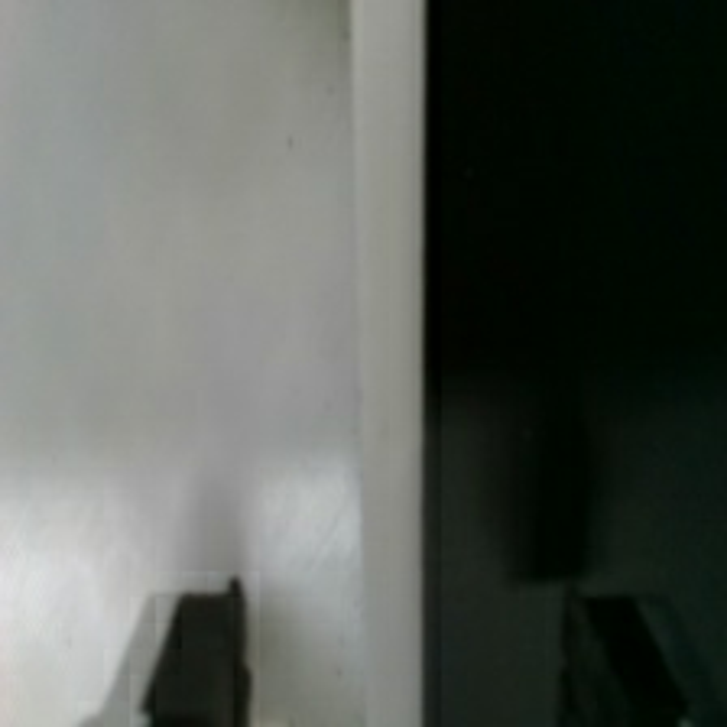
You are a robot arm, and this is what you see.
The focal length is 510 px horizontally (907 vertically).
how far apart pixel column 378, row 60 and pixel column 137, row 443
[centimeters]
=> Approximately 5.7 cm.
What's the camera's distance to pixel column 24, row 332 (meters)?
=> About 0.079 m from the camera.
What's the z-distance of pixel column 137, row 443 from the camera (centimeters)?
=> I'd say 8.3 cm.
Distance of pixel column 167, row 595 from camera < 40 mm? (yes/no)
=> No
